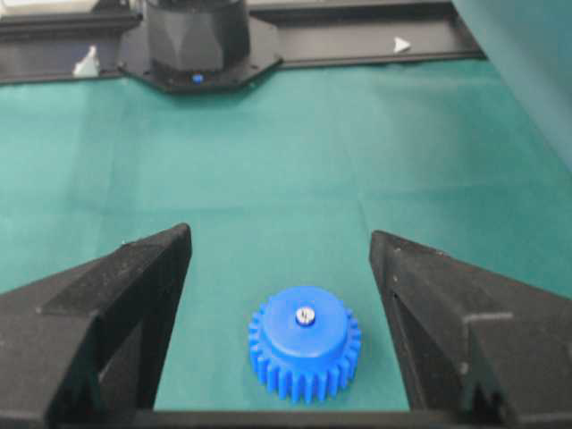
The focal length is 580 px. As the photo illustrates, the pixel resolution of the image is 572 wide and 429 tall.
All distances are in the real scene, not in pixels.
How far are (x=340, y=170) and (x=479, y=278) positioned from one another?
0.47 meters

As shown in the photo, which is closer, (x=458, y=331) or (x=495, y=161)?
(x=458, y=331)

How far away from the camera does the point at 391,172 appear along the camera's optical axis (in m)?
0.58

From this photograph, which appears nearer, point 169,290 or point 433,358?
point 433,358

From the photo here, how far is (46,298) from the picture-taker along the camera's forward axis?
3.94 inches

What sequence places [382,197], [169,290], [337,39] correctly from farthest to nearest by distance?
[337,39] → [382,197] → [169,290]

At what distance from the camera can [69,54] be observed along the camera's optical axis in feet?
2.41

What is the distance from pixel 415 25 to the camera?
79.9 cm

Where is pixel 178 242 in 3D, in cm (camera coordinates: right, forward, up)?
(-2.7, 15.0, -0.5)

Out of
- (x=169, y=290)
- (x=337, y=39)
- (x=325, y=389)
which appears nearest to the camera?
(x=169, y=290)

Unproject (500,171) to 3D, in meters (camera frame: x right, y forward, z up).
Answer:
(0.220, 0.584, 0.052)

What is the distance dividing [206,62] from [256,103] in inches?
3.04

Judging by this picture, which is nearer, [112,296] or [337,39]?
[112,296]

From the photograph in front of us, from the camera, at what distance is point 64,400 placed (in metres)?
0.08

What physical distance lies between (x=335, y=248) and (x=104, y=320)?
41.3cm

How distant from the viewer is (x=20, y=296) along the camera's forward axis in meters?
0.10

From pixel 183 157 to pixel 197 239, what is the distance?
0.12 metres

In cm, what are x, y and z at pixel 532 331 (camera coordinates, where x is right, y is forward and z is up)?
(3.9, 9.1, -1.7)

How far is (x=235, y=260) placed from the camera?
1.620 feet

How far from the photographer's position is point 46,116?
0.64 m

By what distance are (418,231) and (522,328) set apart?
439 mm

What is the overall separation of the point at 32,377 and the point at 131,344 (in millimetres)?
43

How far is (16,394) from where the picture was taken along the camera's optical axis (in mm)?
78
